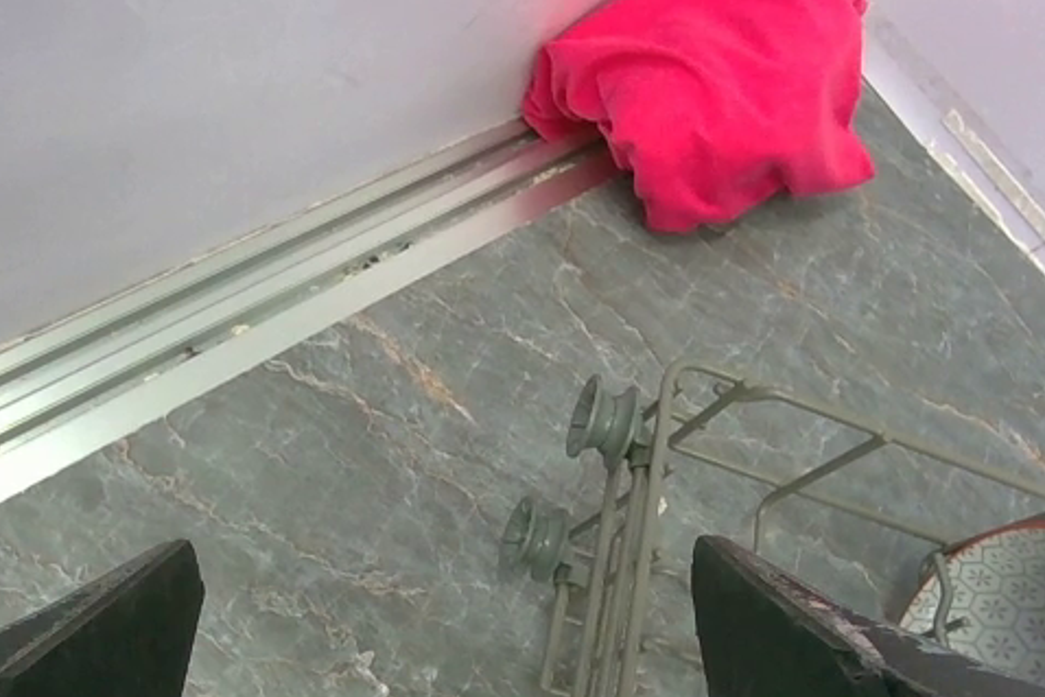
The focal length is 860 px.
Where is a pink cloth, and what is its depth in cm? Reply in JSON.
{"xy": [715, 79], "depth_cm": 39.4}
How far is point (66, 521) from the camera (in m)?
0.314
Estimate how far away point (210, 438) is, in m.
0.341
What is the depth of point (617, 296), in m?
0.423
